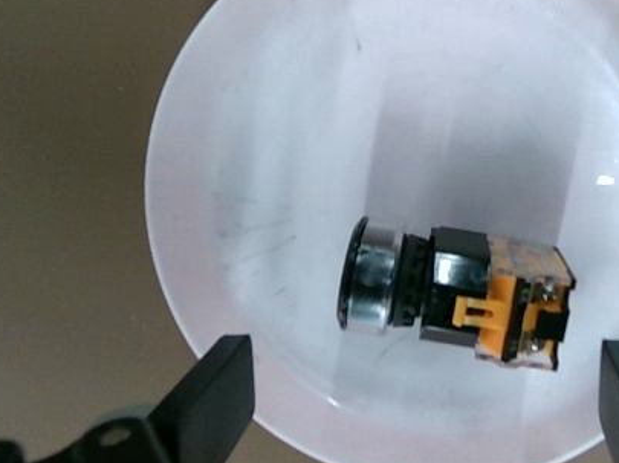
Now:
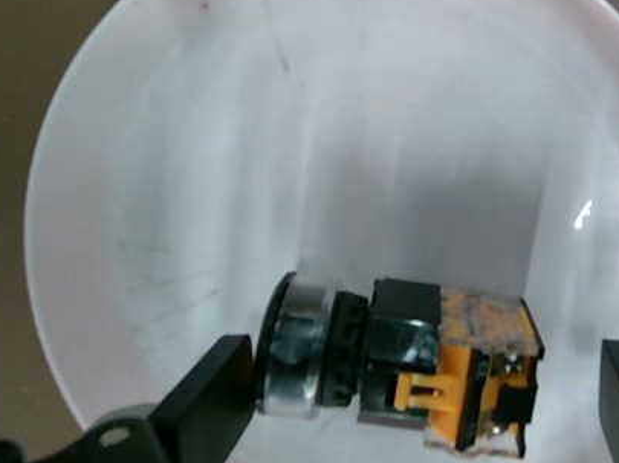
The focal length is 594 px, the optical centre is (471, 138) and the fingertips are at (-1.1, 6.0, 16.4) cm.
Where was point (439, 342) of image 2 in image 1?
[489, 273]
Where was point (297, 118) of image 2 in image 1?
[368, 91]
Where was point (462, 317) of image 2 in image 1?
[507, 256]
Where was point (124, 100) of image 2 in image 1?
[224, 74]
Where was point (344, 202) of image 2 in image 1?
[407, 161]
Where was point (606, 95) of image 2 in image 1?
out of view
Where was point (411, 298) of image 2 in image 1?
[464, 241]
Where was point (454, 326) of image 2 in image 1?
[501, 261]
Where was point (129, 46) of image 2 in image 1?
[230, 28]
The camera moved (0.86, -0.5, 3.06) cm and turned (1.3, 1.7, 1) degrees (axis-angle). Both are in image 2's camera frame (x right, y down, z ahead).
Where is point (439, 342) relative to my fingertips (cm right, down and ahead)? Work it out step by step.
Same point in image 1: (489, 273)
Lens distortion: small
Without the rotation = (489, 273) rotated by (-1.3, -1.7, -1) degrees = (474, 287)
Shift in y = 287 - 342 = -55 px
Pixels from centre = 287 - 138 = 149 px
Depth = (focal length × move down - pixels from centre × move ahead) / shift = (594 × (-0.5) - 149 × 3.06) / (-55) = (-297 - 455.94) / (-55) = -752.94 / (-55) = 13.7 cm
Right of the camera = (x - centre x) × depth / focal length = (439 - 471) × 13.7 / 594 = -0.7 cm
Down from the camera = (y - centre y) × depth / focal length = (342 - 138) × 13.7 / 594 = 4.7 cm
Offset = (right, down, depth) - fingertips = (-0.7, 4.7, 13.7) - (-1.1, 6.0, 16.4) = (0.4, -1.3, -2.7) cm
Is that point where the fingertips would close? maybe
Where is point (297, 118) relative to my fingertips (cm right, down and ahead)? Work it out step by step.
Same point in image 1: (368, 91)
Lens distortion: small
Without the rotation = (368, 91) rotated by (-1.3, -1.7, -1) degrees = (349, 106)
Shift in x = 349 - 297 = 52 px
Pixels from centre = 349 - 471 = -122 px
Depth = (focal length × move right - pixels from centre × move ahead) / shift = (594 × 0.86 - (-122) × 3.06) / 52 = (510.84 - (-373.32)) / 52 = 884.16 / 52 = 17.0 cm
Right of the camera = (x - centre x) × depth / focal length = (297 - 471) × 17.0 / 594 = -5.0 cm
Down from the camera = (y - centre y) × depth / focal length = (118 - 138) × 17.0 / 594 = -0.6 cm
Offset = (right, down, depth) - fingertips = (-5.0, -0.6, 17.0) - (-1.1, 6.0, 16.4) = (-3.9, -6.6, 0.6) cm
Is that point where the fingertips would close? no
